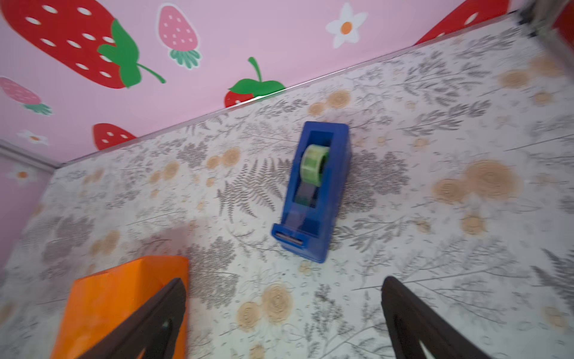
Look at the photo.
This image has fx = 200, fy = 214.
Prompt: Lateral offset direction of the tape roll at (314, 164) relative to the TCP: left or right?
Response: right

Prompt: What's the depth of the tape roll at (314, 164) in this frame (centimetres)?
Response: 22.1 centimetres

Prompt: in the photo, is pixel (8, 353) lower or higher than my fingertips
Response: lower

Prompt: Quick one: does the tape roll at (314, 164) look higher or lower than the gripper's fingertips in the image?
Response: higher

